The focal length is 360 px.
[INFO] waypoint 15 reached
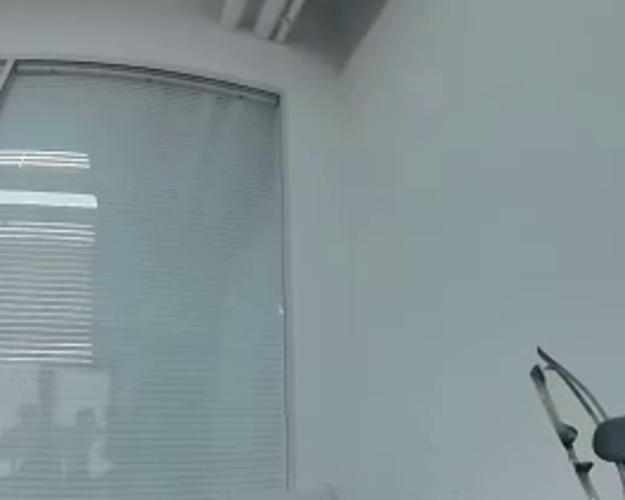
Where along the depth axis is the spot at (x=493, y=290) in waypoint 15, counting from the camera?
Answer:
800 mm
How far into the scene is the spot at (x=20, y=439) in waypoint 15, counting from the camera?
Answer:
684 mm
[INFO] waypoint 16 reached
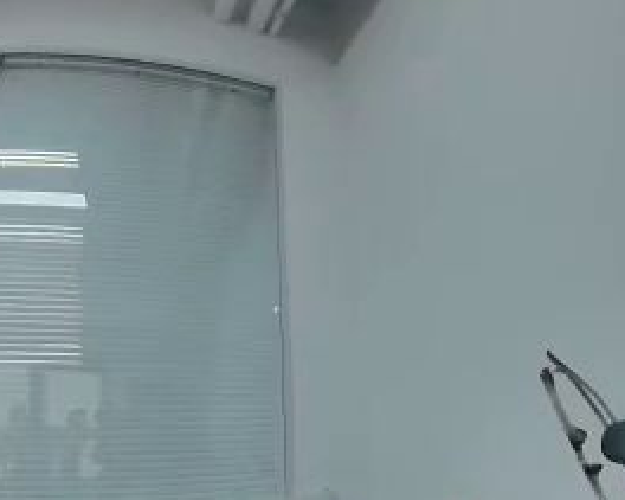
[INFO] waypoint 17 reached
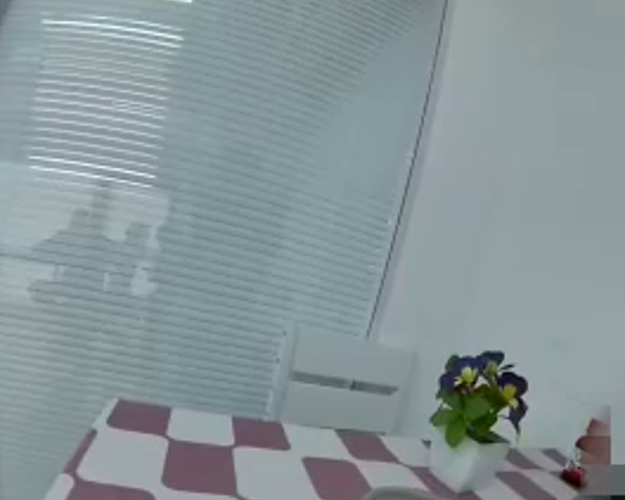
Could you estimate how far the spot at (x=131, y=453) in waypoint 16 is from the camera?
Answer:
748 mm
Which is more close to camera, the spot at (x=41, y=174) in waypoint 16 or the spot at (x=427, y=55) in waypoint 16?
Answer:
The spot at (x=41, y=174) in waypoint 16
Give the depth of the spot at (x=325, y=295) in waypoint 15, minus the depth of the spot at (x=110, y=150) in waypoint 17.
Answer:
499 mm
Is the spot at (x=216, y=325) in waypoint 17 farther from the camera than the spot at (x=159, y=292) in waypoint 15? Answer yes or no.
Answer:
No
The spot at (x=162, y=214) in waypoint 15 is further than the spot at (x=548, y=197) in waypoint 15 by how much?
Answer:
422 mm
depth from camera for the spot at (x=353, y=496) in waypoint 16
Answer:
922 mm
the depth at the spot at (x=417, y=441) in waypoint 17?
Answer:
440 mm
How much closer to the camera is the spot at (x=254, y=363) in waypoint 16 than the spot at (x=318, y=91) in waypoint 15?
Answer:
678 mm
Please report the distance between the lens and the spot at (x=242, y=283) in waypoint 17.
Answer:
806 mm
